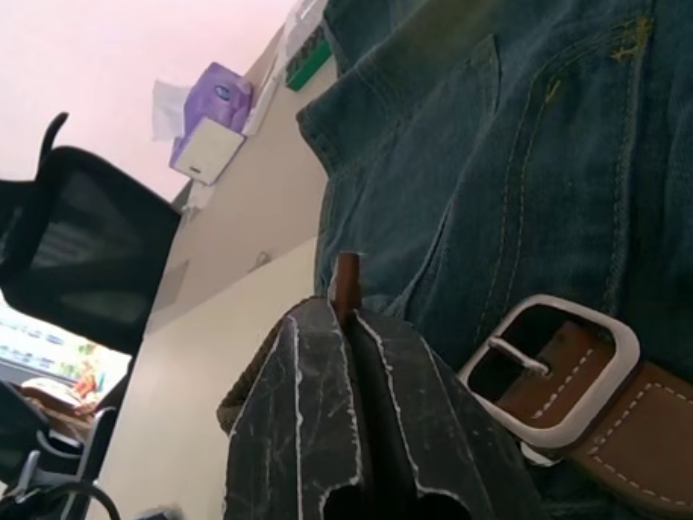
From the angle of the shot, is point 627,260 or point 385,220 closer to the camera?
point 627,260

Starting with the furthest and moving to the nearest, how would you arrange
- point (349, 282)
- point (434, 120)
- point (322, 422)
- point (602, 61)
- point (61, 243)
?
1. point (61, 243)
2. point (434, 120)
3. point (602, 61)
4. point (349, 282)
5. point (322, 422)

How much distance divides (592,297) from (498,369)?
0.034 meters

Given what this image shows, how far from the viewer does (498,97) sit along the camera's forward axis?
0.274 m

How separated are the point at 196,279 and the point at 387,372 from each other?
601 millimetres

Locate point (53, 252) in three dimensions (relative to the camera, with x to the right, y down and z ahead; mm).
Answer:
(-547, -13, 1078)

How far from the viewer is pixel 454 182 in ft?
0.925

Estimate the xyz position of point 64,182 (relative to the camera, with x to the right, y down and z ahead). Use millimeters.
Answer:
(-484, -132, 991)

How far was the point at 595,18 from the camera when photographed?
0.753 feet

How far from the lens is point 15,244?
41.37 inches

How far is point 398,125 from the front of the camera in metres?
0.357

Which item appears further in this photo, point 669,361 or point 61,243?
point 61,243

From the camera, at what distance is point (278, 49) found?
0.731 m

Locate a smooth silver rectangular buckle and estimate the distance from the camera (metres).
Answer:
[549,376], 0.160 metres

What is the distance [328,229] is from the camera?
0.380 meters

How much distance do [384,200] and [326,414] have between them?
0.277m

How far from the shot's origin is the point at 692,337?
15.0 cm

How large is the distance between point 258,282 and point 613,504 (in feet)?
1.150
